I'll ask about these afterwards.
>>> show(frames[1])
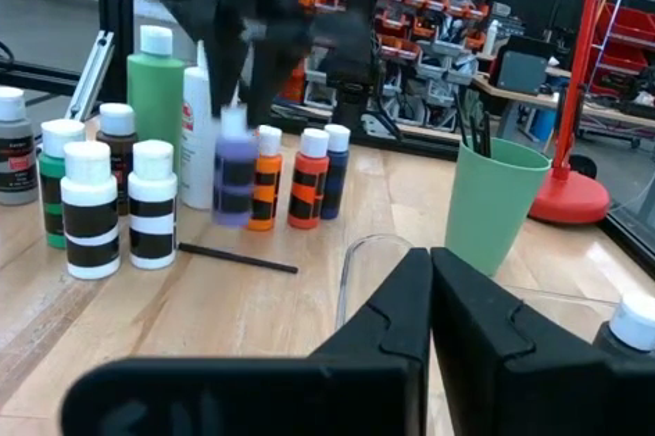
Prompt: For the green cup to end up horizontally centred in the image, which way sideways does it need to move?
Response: Left

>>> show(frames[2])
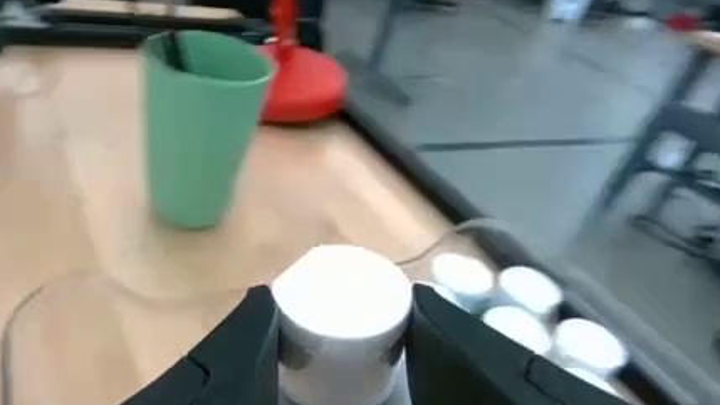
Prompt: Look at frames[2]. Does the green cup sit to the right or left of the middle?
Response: Left

